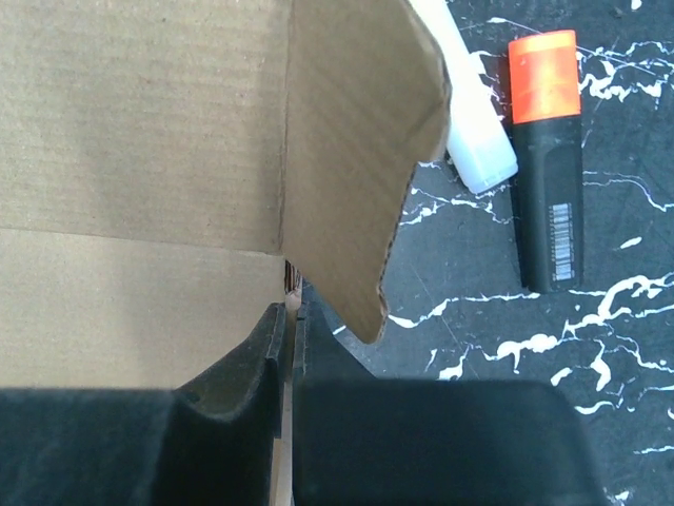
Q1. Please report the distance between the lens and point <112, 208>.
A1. Roughly 6.9 inches.

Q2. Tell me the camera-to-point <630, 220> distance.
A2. Roughly 8.3 inches.

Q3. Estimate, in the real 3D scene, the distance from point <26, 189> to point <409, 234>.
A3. roughly 6.1 inches

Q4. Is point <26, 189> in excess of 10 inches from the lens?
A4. No.

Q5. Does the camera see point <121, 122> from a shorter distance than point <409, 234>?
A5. Yes.

